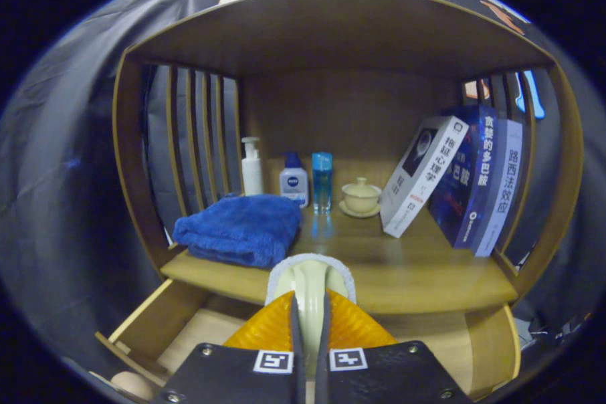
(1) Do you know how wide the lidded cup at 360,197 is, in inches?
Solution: 2.8 in
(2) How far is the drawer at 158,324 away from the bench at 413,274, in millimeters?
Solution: 401 mm
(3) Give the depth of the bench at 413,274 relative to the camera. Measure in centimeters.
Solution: 26.9 cm
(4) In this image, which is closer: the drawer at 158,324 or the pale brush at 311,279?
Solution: the pale brush
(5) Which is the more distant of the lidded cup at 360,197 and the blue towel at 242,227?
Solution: the lidded cup
